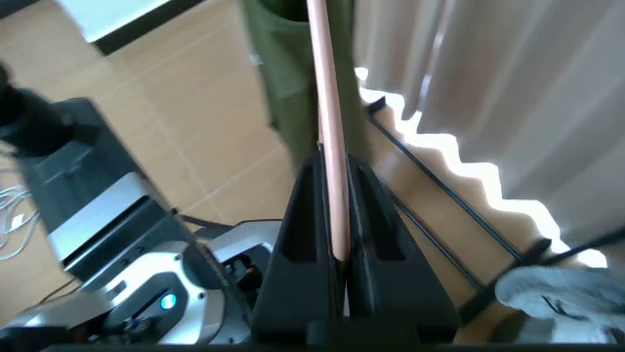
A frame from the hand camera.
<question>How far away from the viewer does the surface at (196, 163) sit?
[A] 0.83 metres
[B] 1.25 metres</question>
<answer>B</answer>
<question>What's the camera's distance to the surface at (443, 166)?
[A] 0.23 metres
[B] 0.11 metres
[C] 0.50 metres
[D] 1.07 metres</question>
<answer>D</answer>
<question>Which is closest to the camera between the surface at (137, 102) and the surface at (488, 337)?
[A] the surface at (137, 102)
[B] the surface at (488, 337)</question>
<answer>B</answer>
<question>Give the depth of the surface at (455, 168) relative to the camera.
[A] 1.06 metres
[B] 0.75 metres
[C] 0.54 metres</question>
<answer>A</answer>
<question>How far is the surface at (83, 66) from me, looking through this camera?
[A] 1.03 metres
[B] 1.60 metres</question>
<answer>B</answer>
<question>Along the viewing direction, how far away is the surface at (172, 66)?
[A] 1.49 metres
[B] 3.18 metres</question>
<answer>A</answer>
